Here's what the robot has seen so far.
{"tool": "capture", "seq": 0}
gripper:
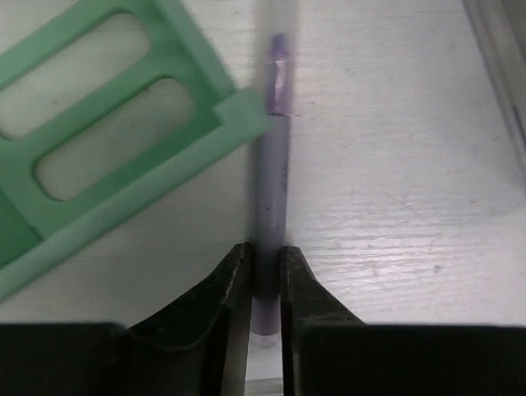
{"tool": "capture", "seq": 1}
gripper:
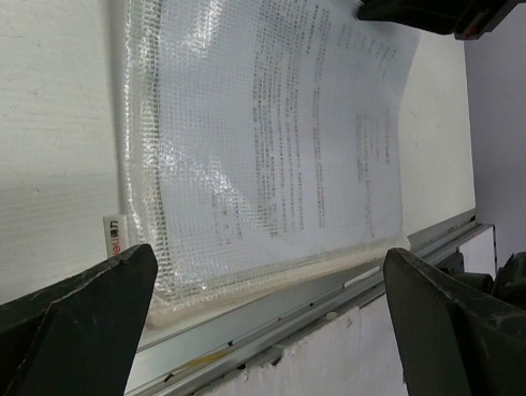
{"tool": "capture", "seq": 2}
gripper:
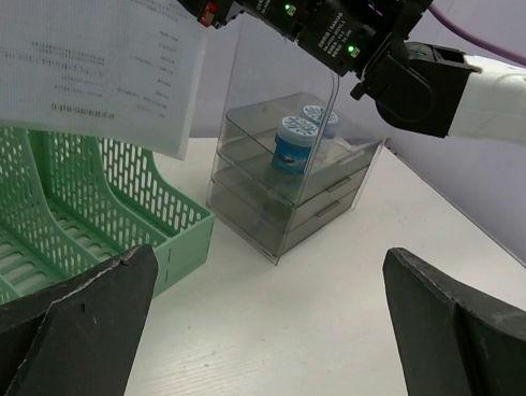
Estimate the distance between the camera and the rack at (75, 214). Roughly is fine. 62 cm
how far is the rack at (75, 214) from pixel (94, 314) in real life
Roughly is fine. 56 cm
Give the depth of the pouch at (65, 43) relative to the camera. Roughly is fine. 39 cm
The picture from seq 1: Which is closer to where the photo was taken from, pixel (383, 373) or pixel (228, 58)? pixel (228, 58)
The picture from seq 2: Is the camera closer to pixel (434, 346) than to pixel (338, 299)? yes
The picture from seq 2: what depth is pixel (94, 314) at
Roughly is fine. 11 cm
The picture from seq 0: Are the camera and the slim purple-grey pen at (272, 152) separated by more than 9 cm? yes
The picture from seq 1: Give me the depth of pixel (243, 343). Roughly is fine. 29 cm
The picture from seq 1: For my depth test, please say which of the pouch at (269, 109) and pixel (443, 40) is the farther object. pixel (443, 40)
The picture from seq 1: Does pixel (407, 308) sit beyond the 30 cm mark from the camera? no
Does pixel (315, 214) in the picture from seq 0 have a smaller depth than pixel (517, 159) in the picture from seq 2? yes
